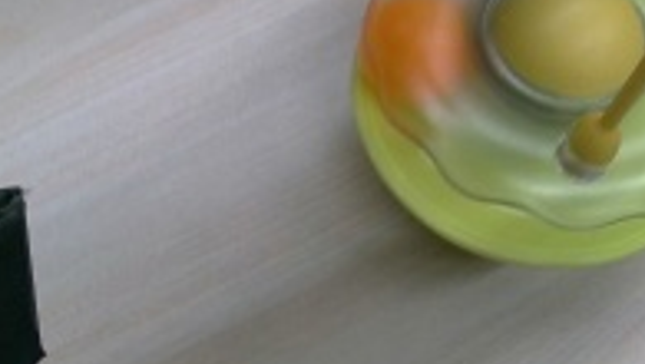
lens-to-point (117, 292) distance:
18 centimeters.
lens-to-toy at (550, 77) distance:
14 centimeters.
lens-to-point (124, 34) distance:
21 centimeters.
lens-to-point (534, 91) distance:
14 centimeters.
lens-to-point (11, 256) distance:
8 centimeters.
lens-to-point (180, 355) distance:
18 centimeters.
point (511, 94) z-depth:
14 centimeters.
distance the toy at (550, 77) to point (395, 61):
3 centimeters.
